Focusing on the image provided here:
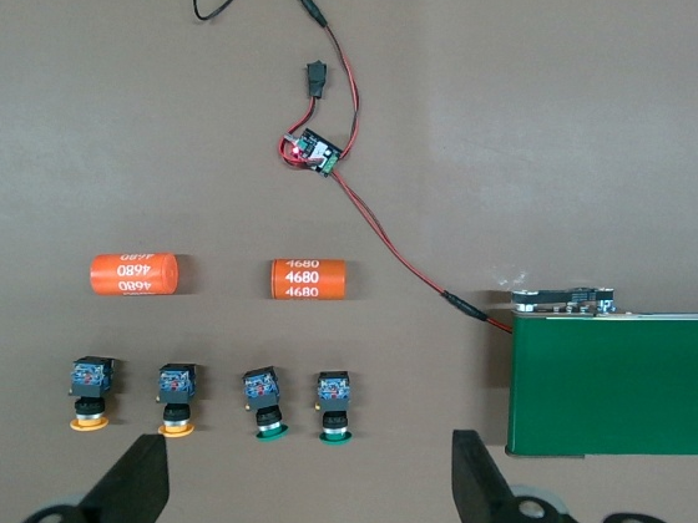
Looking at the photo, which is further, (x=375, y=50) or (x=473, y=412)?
(x=473, y=412)

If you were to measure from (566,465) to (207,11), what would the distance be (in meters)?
0.678

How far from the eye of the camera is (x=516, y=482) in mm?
591

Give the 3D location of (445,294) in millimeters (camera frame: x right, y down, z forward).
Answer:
(112, 38, 565)

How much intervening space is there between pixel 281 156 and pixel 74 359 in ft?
1.122

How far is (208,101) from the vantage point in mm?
539

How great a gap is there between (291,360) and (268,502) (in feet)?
0.590

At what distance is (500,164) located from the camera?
1.821 ft

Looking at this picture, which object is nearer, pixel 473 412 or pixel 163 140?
pixel 163 140

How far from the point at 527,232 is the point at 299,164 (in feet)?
0.901

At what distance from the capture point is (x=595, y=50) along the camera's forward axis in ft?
1.790

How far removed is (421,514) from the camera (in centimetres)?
59.1

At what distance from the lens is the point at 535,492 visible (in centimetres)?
59.3

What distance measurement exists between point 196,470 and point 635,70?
0.696 m

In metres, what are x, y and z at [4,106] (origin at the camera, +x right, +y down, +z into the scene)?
(-0.387, -0.174, 0.532)

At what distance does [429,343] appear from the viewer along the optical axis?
57.3 cm

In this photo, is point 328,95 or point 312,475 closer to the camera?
point 328,95

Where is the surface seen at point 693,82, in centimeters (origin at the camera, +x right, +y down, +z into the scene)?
(39.4, -20.5, 55.2)

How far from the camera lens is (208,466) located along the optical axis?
58.0 cm

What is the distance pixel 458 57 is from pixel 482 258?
22.9 centimetres

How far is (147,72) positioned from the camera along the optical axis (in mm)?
534
